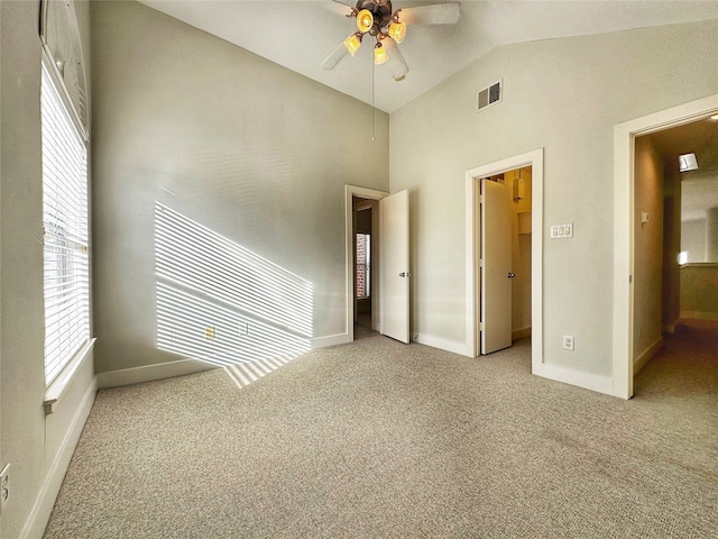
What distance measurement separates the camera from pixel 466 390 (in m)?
2.29

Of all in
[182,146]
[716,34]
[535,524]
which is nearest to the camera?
[535,524]

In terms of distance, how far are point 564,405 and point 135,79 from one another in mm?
4250

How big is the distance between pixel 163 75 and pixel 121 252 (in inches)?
63.4

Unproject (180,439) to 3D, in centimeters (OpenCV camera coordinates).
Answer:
(-104, 99, 167)

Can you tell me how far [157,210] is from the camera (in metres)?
2.53

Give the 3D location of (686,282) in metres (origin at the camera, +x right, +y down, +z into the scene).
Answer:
(6.08, 0.24, 5.33)

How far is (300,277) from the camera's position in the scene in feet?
11.1

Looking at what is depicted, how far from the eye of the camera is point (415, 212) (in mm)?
3783

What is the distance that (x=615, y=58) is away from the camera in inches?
84.4

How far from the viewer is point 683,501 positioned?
1.20 metres

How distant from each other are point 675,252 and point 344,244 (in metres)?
4.85

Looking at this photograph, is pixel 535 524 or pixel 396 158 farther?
pixel 396 158

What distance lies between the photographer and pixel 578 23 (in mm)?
2180

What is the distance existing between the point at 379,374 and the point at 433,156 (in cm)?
263

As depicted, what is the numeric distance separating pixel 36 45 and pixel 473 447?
2721 mm

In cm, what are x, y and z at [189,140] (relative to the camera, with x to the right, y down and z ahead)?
(-158, -120, 267)

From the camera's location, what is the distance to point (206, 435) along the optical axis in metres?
1.71

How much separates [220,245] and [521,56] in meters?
3.36

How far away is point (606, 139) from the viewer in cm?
221

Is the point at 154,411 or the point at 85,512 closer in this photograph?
the point at 85,512

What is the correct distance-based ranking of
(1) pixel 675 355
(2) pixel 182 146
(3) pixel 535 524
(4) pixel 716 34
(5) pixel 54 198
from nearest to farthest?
(3) pixel 535 524
(5) pixel 54 198
(4) pixel 716 34
(2) pixel 182 146
(1) pixel 675 355
